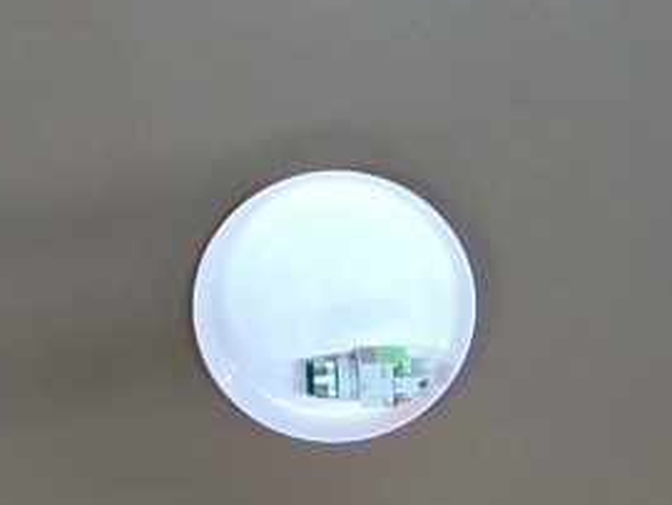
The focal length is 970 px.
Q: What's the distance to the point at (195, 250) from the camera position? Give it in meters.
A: 0.639
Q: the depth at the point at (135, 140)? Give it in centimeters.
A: 62.1
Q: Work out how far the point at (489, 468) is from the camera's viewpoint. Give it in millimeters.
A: 682
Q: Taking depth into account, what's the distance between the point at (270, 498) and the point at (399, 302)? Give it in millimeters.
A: 169
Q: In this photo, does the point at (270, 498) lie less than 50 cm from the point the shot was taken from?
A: No
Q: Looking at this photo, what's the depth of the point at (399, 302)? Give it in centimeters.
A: 64.8
